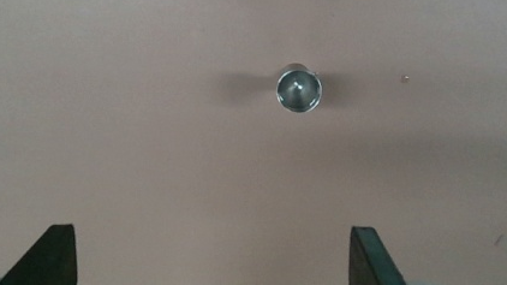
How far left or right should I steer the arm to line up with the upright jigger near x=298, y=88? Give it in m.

Probably 0.081 metres to the right.

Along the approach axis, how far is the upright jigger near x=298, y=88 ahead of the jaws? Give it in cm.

Close to 42.4 centimetres.

